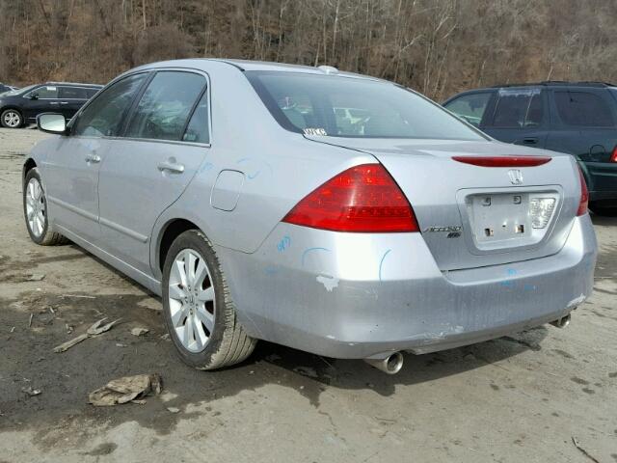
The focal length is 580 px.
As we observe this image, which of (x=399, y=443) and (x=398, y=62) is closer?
(x=399, y=443)

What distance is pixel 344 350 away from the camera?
2.17m

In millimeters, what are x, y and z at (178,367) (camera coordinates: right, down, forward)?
(-641, 675, 2850)

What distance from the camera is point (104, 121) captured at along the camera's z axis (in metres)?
3.89

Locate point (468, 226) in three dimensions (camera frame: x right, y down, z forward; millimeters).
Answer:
(638, -21, 2303)

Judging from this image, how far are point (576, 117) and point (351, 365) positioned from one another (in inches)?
223

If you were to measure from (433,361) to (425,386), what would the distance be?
29cm

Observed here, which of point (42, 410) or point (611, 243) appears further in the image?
point (611, 243)

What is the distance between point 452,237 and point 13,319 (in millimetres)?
2574

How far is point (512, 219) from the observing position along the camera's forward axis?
2477 millimetres

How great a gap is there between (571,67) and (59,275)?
207 feet

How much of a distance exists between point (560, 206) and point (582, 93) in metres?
5.33

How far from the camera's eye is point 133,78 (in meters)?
3.79

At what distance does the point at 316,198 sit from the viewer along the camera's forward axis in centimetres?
218

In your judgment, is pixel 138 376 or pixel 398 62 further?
pixel 398 62

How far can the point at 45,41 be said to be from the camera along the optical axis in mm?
44812

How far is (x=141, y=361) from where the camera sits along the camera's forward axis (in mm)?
2906

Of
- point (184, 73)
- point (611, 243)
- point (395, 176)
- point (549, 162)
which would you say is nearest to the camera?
point (395, 176)

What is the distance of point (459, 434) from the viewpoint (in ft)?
7.86

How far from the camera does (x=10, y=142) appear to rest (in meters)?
14.2

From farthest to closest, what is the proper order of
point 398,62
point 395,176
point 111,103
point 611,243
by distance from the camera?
point 398,62
point 611,243
point 111,103
point 395,176

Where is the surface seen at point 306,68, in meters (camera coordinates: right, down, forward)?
(-0.01, -0.95, 3.38)

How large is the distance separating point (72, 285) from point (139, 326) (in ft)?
3.15
